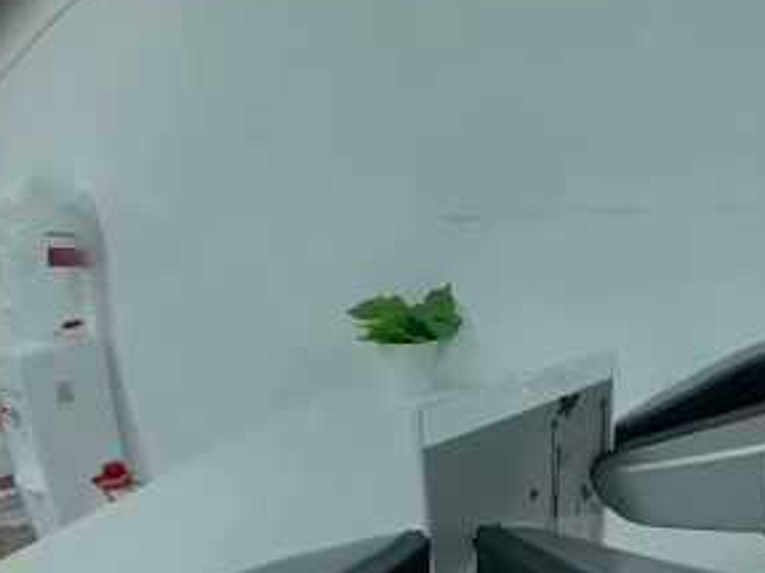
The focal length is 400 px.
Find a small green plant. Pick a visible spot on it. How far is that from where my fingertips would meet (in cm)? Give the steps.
Where the fingertips would meet: pixel (468, 527), depth ~ 11.0 cm
Small green plant: pixel (387, 321), depth ~ 64.5 cm
Forward = object depth - fingertip depth = 64.5 - 11.0 = 53.5 cm
Right of the fingertips ~ -9.4 cm
Down from the fingertips ~ -8.7 cm
Total distance = sqrt(forward**2 + right**2 + down**2) = sqrt(53.5**2 + (-9.4)**2 + (-8.7)**2) = 55.0 cm
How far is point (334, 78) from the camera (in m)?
0.687
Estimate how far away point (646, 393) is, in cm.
64.3
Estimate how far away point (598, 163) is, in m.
0.605
